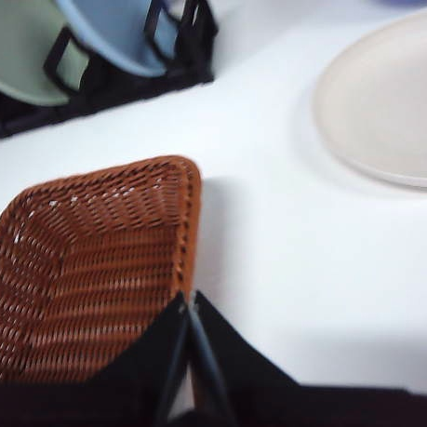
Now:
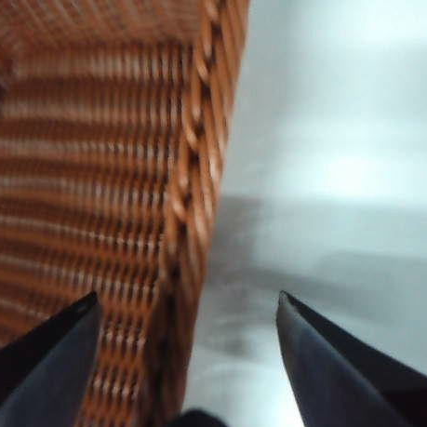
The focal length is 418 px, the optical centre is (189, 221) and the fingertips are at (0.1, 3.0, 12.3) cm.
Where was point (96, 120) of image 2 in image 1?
[123, 266]
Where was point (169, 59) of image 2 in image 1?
[165, 232]
